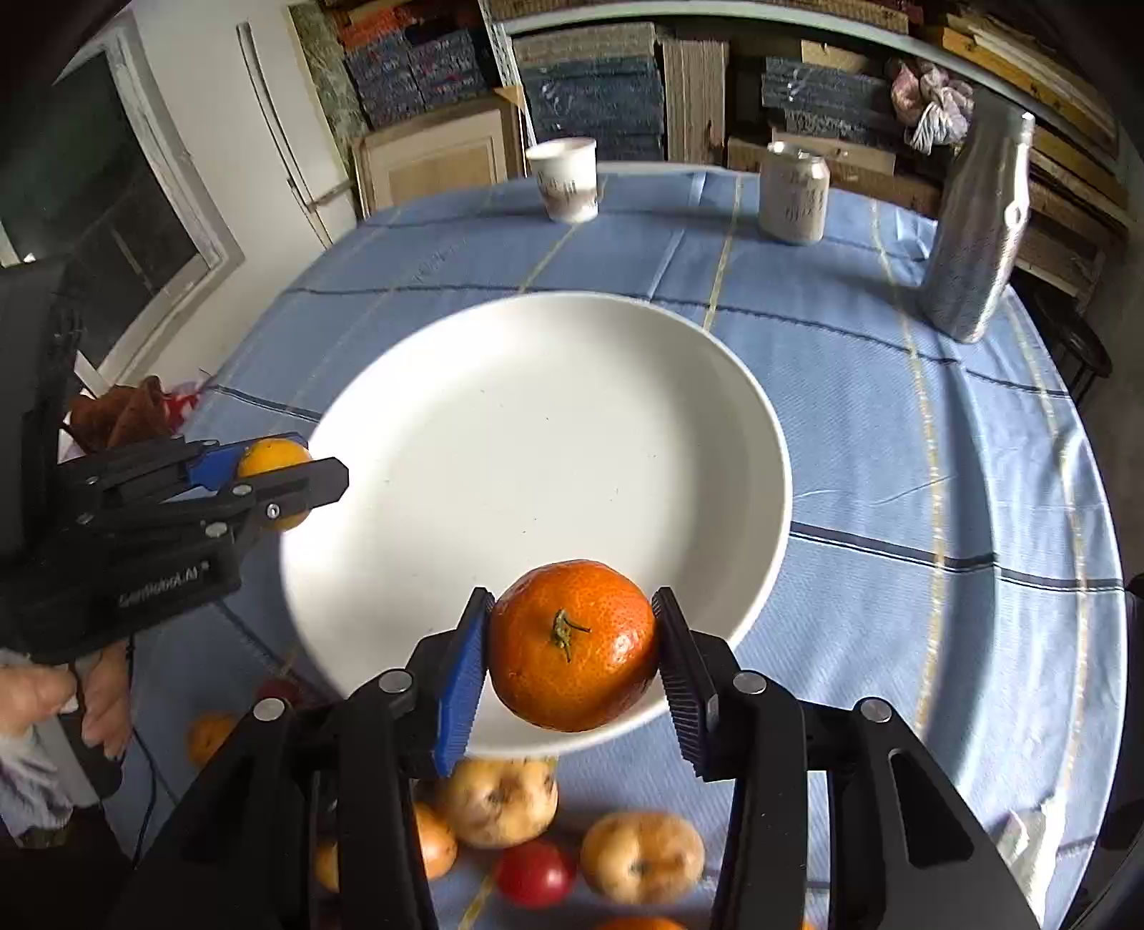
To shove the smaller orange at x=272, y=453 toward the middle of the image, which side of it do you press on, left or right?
left
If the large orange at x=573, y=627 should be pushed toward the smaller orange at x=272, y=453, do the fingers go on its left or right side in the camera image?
right
